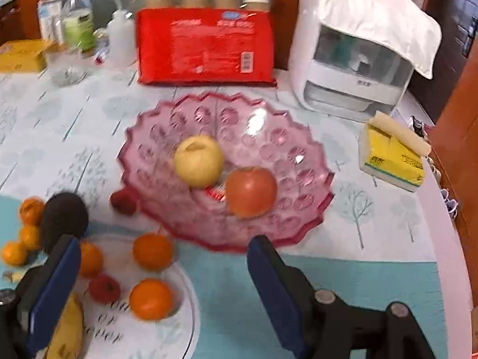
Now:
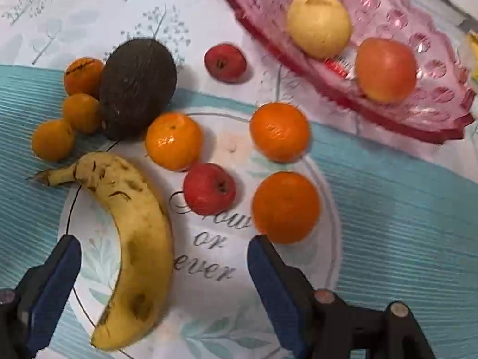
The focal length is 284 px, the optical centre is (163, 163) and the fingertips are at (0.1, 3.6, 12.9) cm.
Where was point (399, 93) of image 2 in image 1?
[259, 209]
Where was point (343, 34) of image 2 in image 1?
[213, 171]
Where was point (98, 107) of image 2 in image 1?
[40, 236]
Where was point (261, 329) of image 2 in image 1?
out of view
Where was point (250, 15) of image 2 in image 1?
[135, 172]
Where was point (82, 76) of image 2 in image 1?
[30, 212]
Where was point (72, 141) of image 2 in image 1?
[25, 255]
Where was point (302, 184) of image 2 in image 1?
[160, 287]
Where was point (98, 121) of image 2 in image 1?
[40, 244]
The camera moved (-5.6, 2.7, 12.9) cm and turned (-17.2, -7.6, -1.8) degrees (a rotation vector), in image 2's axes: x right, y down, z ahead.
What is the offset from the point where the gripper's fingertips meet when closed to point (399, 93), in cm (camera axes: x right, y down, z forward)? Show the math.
In image 1: (259, 209)
Lens distortion: too large to triangulate
Estimated depth ≈ 18.1 cm
Right of the camera ≈ 20.9 cm
Down from the camera ≈ -6.2 cm
From the fingertips = (right, down, depth) - fingertips = (20.9, -6.2, 18.1) - (0.1, 3.6, 12.9) = (20.8, -9.8, 5.2) cm
Would closing now pinch that exact spot? no
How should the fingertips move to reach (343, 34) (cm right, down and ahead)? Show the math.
In image 1: (213, 171)
Lens distortion: too large to triangulate
Estimated depth ≈ 20.2 cm
Right of the camera ≈ 16.5 cm
Down from the camera ≈ -11.8 cm
From the fingertips = (right, down, depth) - fingertips = (16.5, -11.8, 20.2) - (0.1, 3.6, 12.9) = (16.4, -15.4, 7.3) cm
Would closing now pinch that exact spot? no
